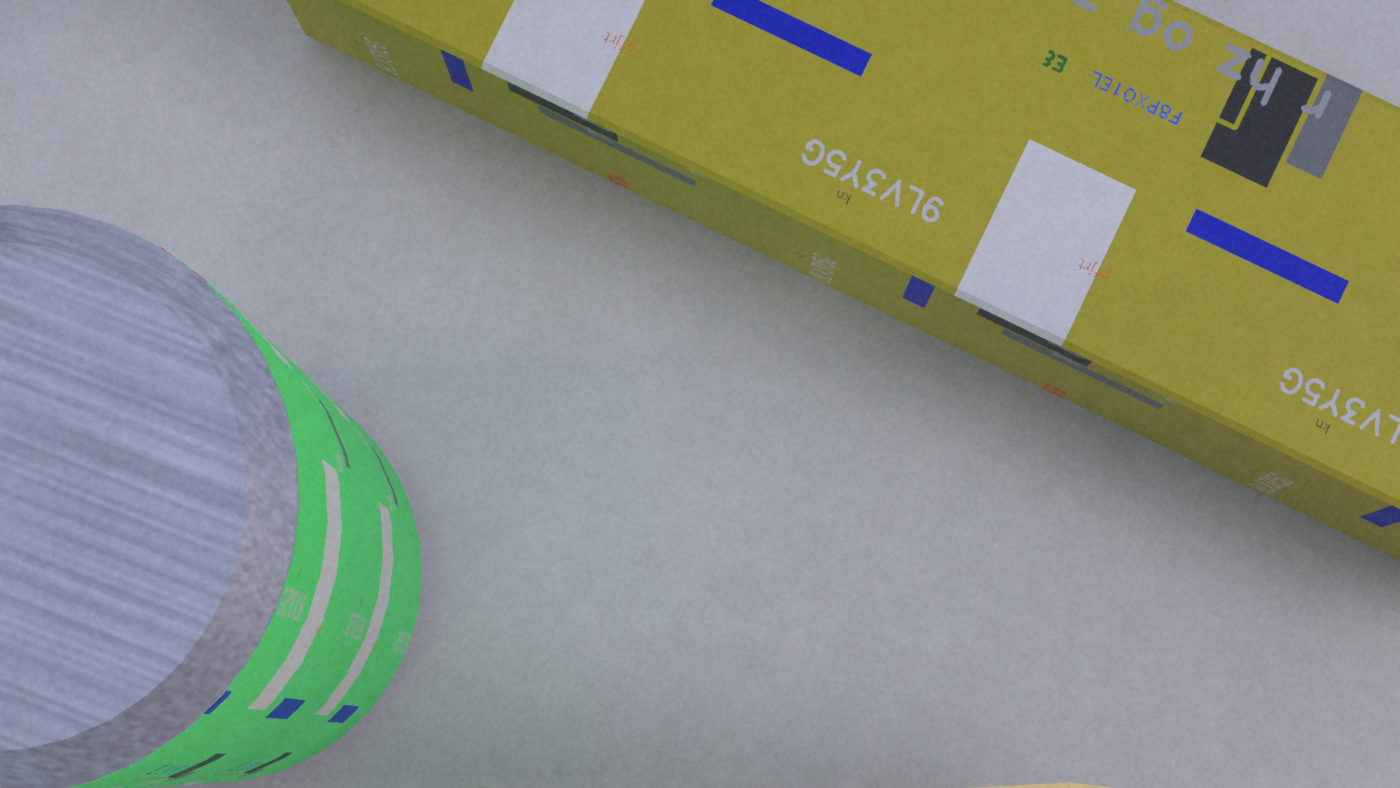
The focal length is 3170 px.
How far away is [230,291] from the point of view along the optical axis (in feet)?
1.365

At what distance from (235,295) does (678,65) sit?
7.4cm

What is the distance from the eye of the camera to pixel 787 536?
0.412 meters

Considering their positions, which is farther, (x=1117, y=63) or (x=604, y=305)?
(x=604, y=305)

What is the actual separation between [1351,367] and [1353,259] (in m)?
0.013

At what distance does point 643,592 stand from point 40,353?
5.67 inches

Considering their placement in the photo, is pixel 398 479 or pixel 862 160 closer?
pixel 862 160

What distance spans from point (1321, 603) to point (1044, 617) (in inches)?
1.42

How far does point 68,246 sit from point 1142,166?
0.480ft

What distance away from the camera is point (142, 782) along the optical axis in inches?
12.34

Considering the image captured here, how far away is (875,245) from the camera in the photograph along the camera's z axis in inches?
14.86

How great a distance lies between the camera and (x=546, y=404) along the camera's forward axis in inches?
16.31

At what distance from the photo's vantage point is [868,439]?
0.414 m

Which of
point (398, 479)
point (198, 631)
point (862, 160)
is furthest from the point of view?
point (398, 479)

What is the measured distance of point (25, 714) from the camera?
276 millimetres

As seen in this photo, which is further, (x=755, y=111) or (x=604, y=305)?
(x=604, y=305)

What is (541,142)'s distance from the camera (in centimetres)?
41.3

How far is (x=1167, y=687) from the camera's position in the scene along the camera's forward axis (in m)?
0.410

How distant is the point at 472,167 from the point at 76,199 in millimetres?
52

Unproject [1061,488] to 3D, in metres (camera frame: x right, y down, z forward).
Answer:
(0.047, 0.012, 0.413)

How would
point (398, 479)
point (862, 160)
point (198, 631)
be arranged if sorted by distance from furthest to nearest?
point (398, 479)
point (862, 160)
point (198, 631)

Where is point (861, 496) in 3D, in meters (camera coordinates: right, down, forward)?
(0.021, 0.013, 0.413)

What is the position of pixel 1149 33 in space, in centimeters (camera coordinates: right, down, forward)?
(5.4, -4.3, 38.0)
